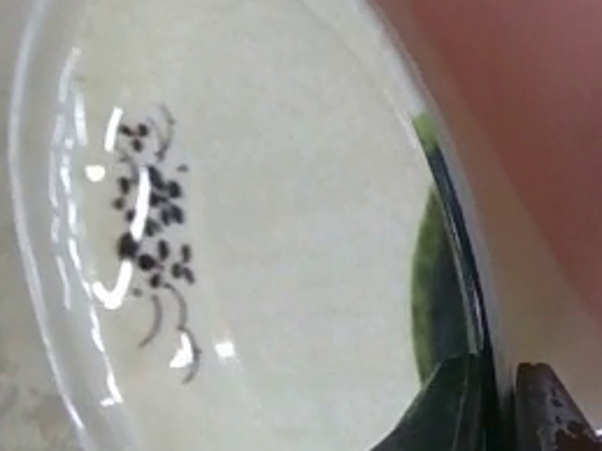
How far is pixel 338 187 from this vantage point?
188 mm

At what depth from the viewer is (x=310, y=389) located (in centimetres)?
21.9

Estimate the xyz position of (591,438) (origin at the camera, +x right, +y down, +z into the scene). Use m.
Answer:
(0.030, 0.022, 0.103)

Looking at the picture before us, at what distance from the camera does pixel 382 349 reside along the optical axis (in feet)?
0.646

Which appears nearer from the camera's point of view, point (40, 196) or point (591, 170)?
point (591, 170)

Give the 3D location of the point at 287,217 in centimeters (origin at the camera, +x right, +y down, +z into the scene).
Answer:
(-0.2, -0.2, 20.3)

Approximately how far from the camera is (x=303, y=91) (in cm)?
18.5

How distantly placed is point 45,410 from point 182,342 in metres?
0.119

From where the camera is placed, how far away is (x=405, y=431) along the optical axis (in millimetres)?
110

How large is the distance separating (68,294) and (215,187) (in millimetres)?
66

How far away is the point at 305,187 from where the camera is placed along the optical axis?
0.195 m

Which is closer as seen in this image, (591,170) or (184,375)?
(591,170)

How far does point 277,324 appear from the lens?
219 mm

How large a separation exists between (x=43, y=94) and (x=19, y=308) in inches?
4.15

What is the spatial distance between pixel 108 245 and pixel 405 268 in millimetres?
95

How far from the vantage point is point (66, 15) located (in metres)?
0.237

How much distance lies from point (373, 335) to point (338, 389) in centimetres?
2.1

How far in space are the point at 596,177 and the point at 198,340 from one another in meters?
0.111

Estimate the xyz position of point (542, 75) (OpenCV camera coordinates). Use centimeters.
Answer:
(3.9, -2.4, 16.1)

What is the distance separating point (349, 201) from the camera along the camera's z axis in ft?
0.616
